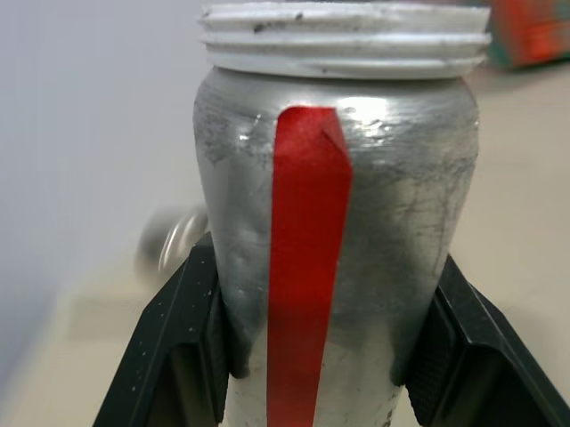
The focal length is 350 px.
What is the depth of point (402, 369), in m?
0.071
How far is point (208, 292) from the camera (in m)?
0.065
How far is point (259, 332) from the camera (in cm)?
6.4
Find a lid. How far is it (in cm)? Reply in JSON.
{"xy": [345, 40], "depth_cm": 5.1}
